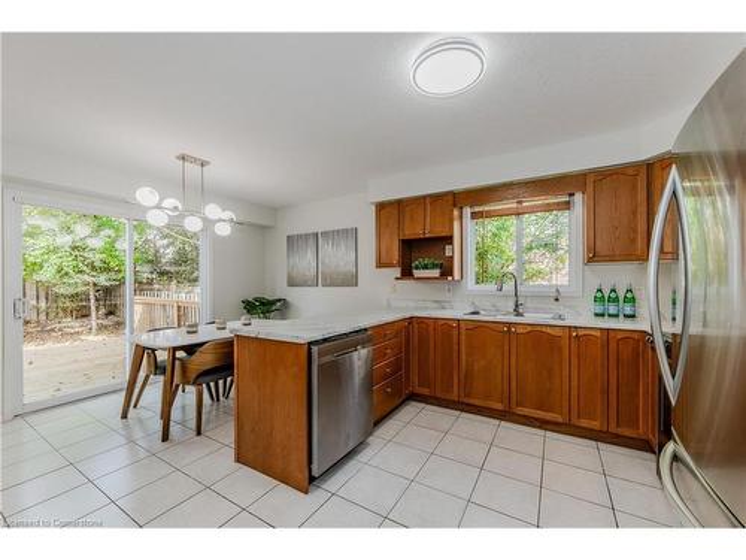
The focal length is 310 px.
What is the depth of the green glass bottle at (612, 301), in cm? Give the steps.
Endpoints: (613, 284), (613, 317)
Real span ≈ 27.7 cm
Span in pixels = 317 − 284 = 33 px
Depth = focal length × real span / span in pixels = 310 × 27.7 / 33 = 260.2 cm
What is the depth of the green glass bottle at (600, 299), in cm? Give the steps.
Endpoints: (599, 284), (599, 317)
Real span ≈ 27.6 cm
Span in pixels = 317 − 284 = 33 px
Depth = focal length × real span / span in pixels = 310 × 27.6 / 33 = 259.3 cm
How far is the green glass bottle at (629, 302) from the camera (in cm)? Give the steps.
Endpoints: (629, 285), (629, 318)
Real span ≈ 27.8 cm
Span in pixels = 318 − 285 = 33 px
Depth = focal length × real span / span in pixels = 310 × 27.8 / 33 = 261.2 cm
